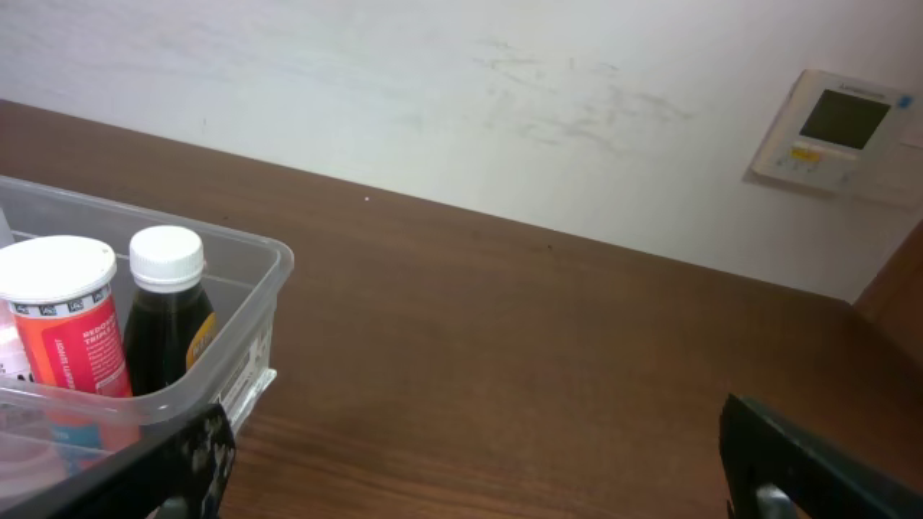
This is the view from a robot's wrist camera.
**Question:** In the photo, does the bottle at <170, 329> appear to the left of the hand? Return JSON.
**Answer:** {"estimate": true}

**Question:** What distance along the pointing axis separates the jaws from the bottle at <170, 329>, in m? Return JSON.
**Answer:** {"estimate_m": 0.118}

